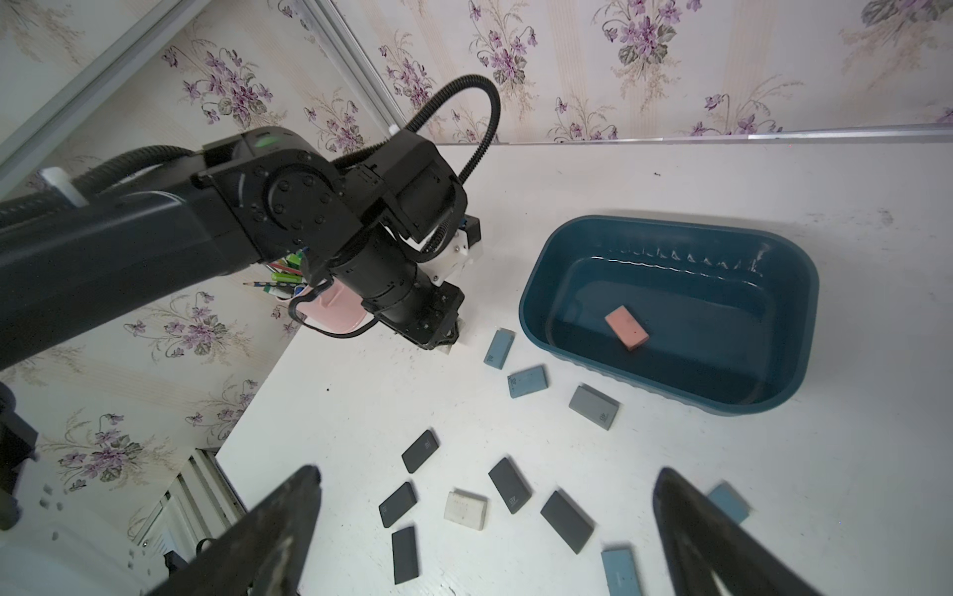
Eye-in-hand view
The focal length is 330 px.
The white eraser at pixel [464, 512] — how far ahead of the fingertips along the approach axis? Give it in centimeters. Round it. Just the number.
16
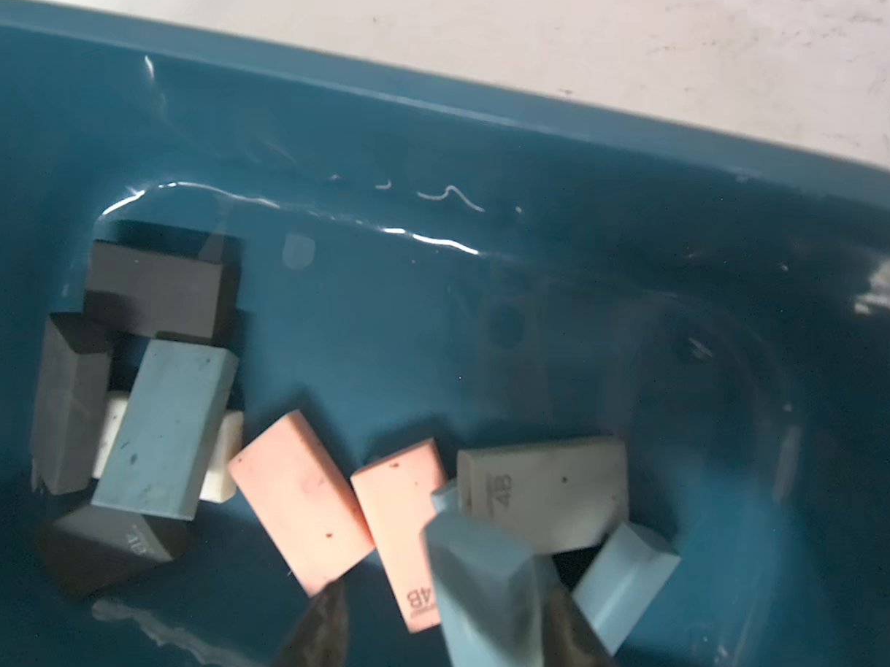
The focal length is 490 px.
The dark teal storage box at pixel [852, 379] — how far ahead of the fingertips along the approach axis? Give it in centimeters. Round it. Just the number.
3
